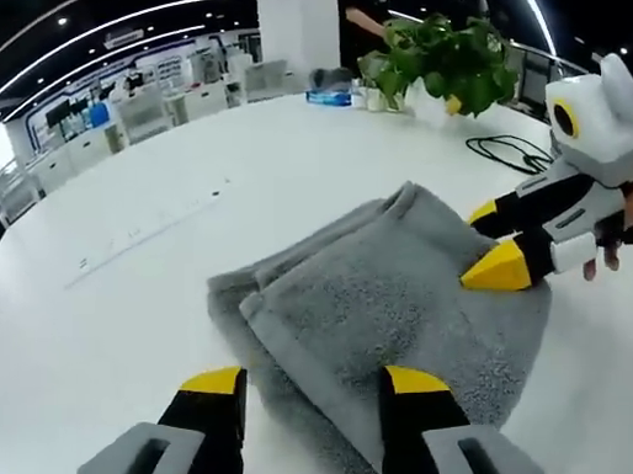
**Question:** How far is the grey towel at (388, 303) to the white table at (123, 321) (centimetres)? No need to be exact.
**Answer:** A string stretched from the grey towel at (388, 303) to the white table at (123, 321) would measure 22 cm.

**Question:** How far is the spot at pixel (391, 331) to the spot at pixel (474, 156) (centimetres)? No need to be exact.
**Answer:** A string stretched from the spot at pixel (391, 331) to the spot at pixel (474, 156) would measure 43 cm.

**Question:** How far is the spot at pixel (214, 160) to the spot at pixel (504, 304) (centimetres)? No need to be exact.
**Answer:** A string stretched from the spot at pixel (214, 160) to the spot at pixel (504, 304) would measure 46 cm.

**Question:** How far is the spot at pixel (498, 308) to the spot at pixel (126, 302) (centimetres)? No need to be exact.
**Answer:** A string stretched from the spot at pixel (498, 308) to the spot at pixel (126, 302) would measure 30 cm.

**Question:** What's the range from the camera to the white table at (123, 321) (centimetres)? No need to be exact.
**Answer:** The depth of the white table at (123, 321) is 17 cm.

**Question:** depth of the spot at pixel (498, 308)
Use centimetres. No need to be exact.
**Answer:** The range from the camera to the spot at pixel (498, 308) is 14 cm.

